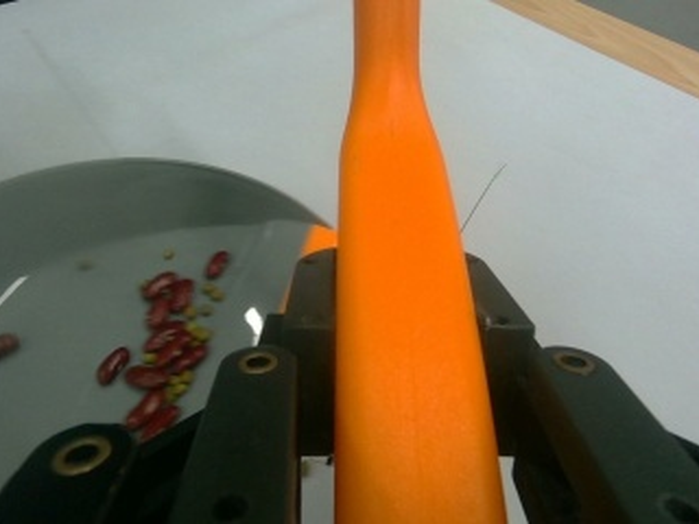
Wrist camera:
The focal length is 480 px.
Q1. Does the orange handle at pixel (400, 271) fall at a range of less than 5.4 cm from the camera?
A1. no

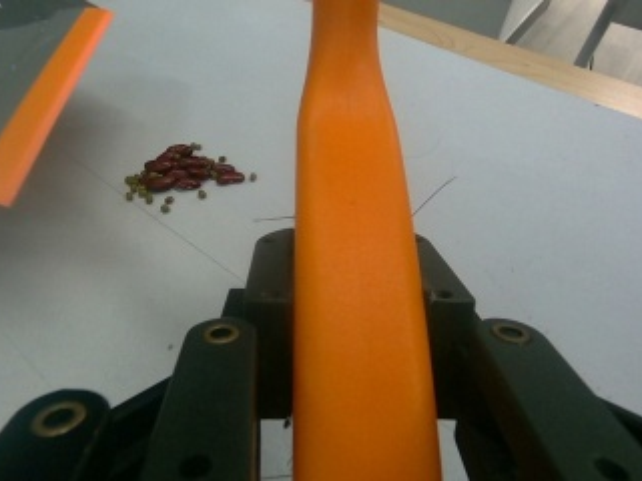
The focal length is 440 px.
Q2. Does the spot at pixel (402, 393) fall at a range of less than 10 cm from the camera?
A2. yes

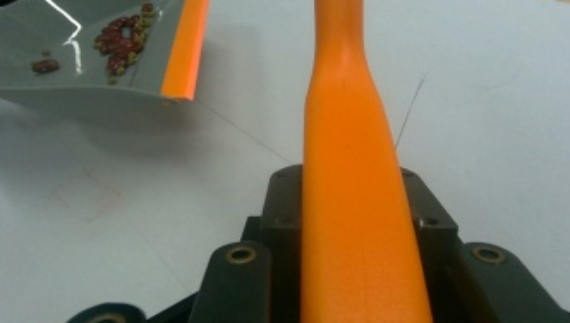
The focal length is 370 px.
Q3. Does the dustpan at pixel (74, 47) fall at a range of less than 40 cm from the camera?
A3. yes

